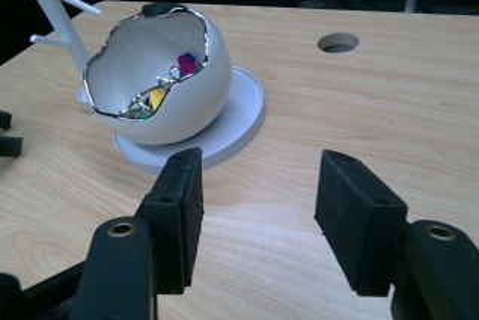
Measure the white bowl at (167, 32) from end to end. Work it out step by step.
Physical size ≈ 12.1 cm
Opposite edges: (111, 126), (212, 24)
Size in pixels = √((212 - 111)² + (126 - 24)²) = 144 px
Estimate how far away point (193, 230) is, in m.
0.088
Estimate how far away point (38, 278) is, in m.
0.269
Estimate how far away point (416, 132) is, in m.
0.289
